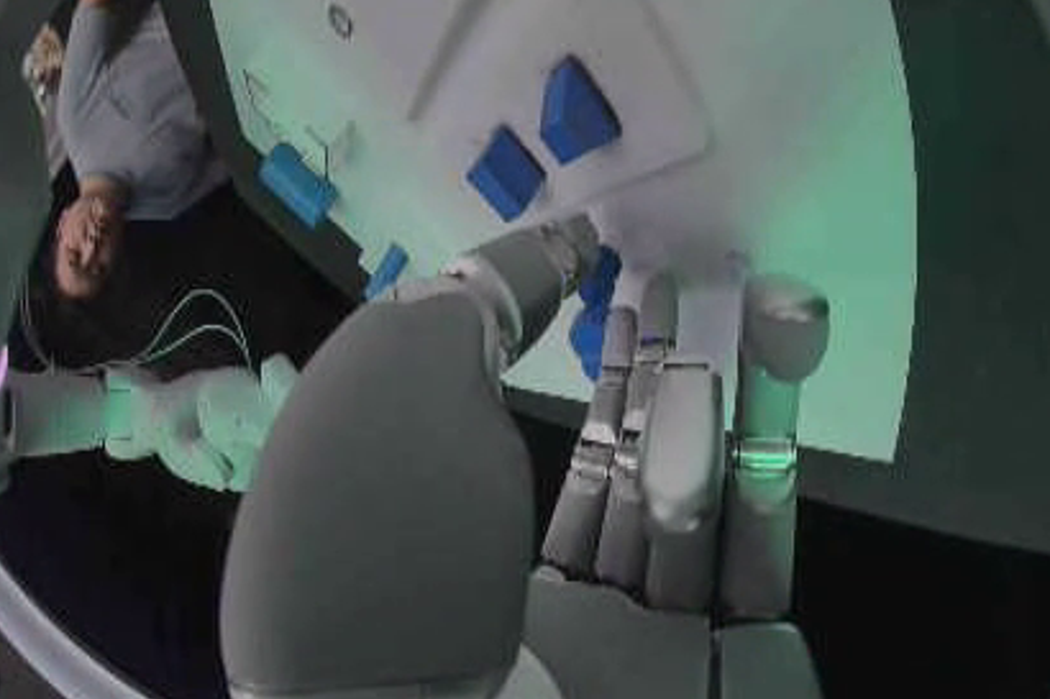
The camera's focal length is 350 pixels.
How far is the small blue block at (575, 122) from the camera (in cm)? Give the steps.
True size ≈ 1.9 cm
Endpoints: (549, 81), (594, 150)
Size in the image = √((594 − 549)² + (150 − 81)²) = 82 px
Distance = focal length × true size ÷ size in the image = 350 × 1.9 ÷ 82 = 8.1 cm
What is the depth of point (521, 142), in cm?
10.9
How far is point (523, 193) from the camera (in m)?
0.112
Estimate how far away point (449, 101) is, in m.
0.116
